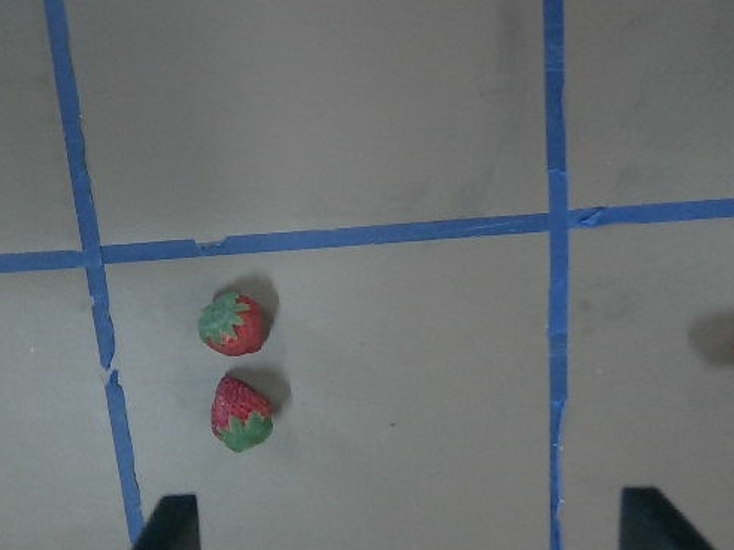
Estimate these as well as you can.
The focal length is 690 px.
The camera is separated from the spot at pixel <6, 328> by 369 millimeters.
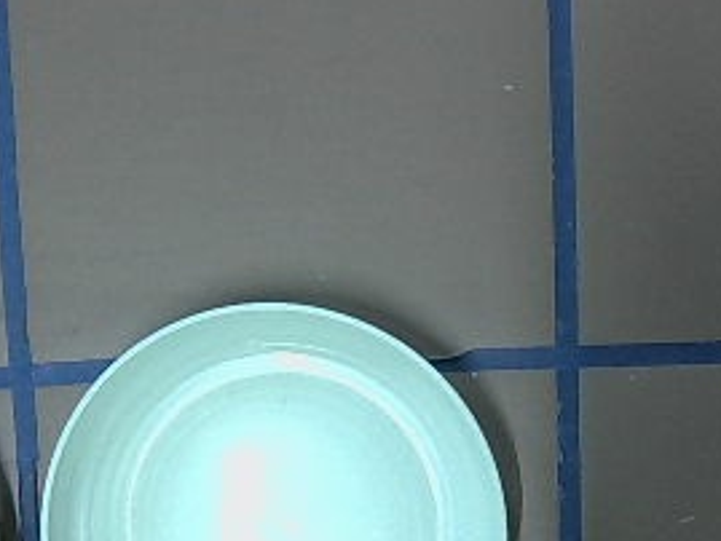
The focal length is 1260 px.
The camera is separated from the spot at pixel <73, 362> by 556 millimeters.
